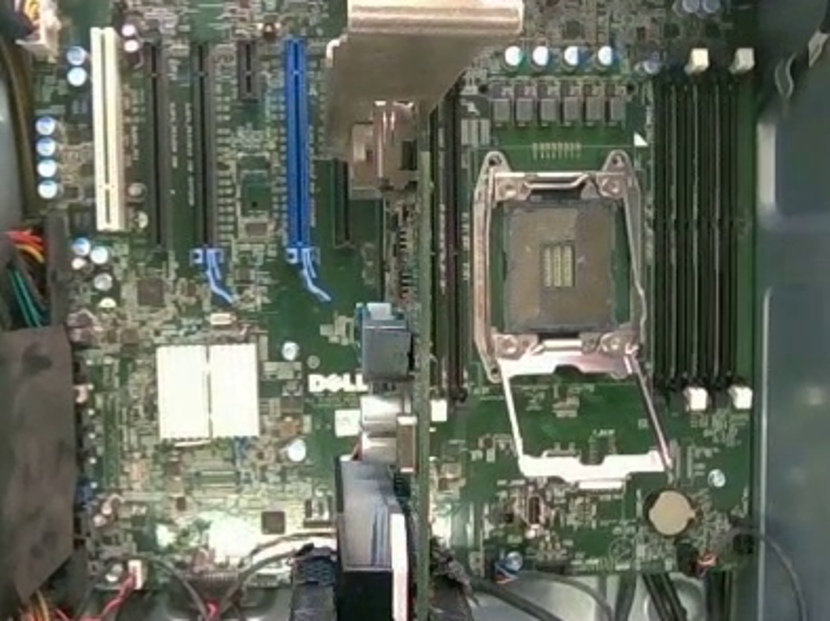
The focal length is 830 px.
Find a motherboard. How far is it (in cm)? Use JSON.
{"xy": [586, 205], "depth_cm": 36.9}
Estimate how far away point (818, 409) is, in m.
0.331
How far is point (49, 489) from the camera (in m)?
0.317
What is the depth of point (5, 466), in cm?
27.5
